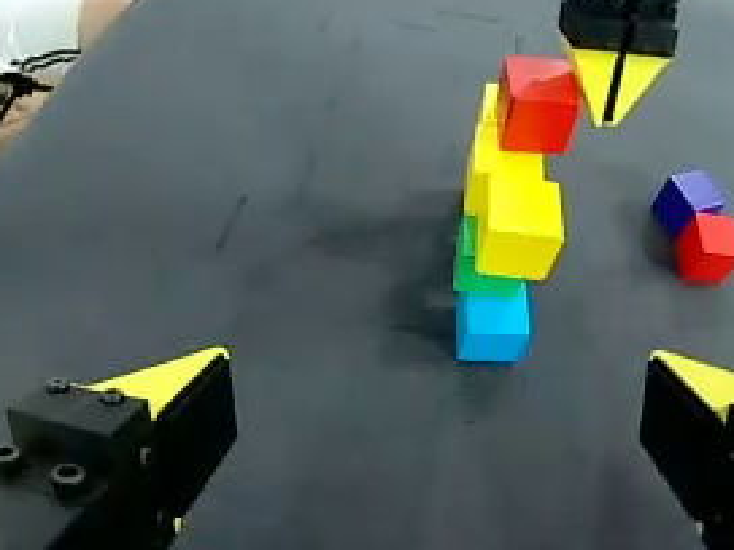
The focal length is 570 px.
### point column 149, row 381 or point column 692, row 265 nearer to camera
point column 149, row 381

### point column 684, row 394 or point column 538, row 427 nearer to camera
point column 684, row 394

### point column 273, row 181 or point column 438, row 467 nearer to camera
point column 438, row 467

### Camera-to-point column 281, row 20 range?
about 43.4cm

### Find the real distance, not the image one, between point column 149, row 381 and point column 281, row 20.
about 41.0cm

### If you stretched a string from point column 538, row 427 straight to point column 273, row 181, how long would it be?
about 20.4cm

